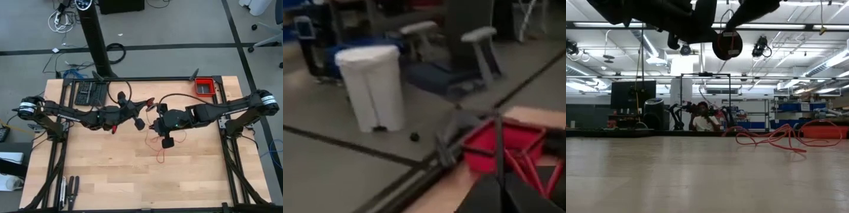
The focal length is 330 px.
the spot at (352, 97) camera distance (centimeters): 260
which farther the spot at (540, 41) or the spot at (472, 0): spot at (540, 41)
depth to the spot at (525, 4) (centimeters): 466
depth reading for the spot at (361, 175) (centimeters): 211
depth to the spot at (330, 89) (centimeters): 391
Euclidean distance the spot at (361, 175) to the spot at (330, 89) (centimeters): 200
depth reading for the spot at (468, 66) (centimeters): 212
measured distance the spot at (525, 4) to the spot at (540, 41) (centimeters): 60
